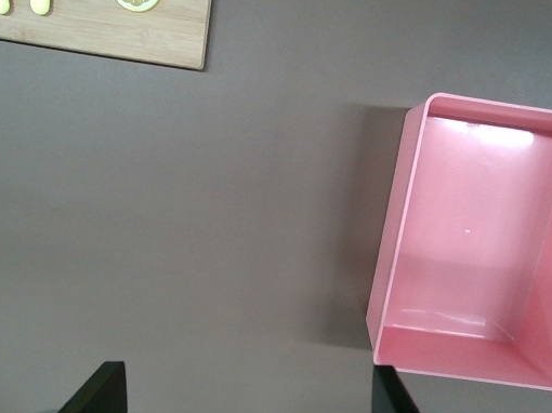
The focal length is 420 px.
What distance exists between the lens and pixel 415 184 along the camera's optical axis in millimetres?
548

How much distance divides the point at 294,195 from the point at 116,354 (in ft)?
1.139

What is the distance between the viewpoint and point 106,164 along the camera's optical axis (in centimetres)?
55.2

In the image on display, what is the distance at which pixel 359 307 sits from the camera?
581mm

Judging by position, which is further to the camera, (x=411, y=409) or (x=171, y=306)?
(x=171, y=306)

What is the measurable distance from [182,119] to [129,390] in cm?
40.3

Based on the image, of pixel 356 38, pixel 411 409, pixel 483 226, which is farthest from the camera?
pixel 483 226

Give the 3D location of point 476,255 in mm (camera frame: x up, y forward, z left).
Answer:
(-67, 565, -274)

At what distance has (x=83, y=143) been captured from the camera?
1.798 ft

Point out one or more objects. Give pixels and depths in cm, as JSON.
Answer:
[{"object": "salmon-pink bin", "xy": [392, 272], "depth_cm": 46.7}, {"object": "wooden board", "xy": [73, 23], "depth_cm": 51.1}]

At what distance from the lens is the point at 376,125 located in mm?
537

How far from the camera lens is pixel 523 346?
1.865 feet

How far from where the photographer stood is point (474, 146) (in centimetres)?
53.9

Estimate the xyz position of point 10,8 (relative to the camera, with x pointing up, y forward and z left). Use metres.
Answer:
(0.238, 0.508, 0.318)

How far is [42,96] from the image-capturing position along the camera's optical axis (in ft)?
1.765

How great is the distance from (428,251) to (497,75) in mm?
240

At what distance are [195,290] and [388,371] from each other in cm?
47.0
